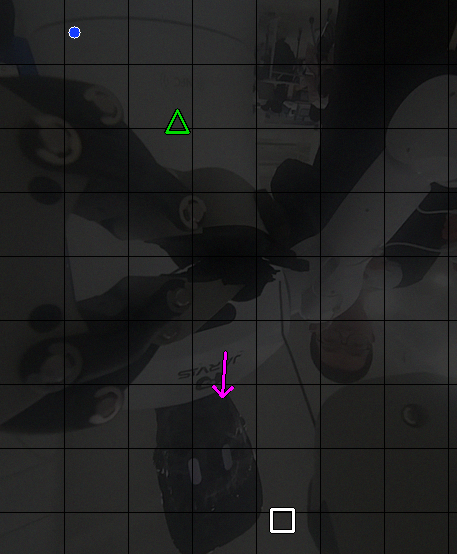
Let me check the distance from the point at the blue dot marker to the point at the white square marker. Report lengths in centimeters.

about 487.1 cm

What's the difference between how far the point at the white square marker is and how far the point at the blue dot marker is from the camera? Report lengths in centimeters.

about 357.8 cm

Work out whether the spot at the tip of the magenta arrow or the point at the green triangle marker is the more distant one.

the spot at the tip of the magenta arrow

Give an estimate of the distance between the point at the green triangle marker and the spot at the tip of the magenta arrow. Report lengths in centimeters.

about 42.2 cm

